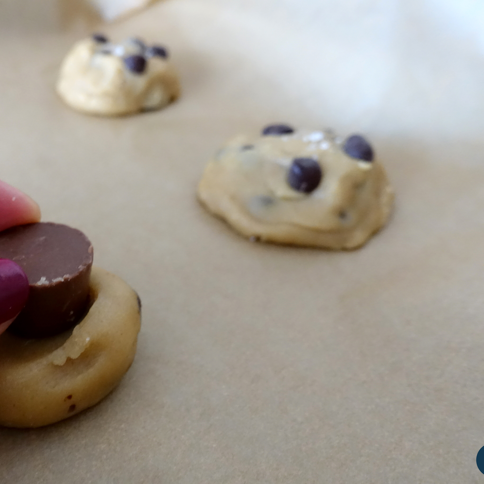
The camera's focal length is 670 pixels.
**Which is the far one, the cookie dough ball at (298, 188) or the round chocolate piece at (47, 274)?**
cookie dough ball

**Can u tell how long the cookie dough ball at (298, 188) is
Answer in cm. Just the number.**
5.6

